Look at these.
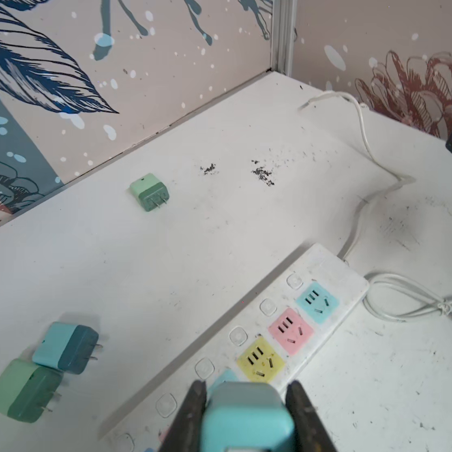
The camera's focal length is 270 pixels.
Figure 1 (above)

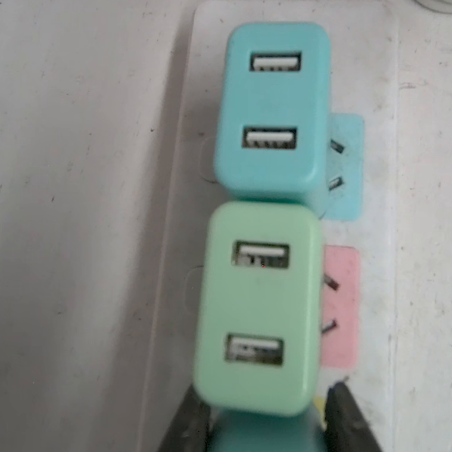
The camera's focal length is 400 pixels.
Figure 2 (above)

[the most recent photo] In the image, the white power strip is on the right.
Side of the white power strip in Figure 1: right.
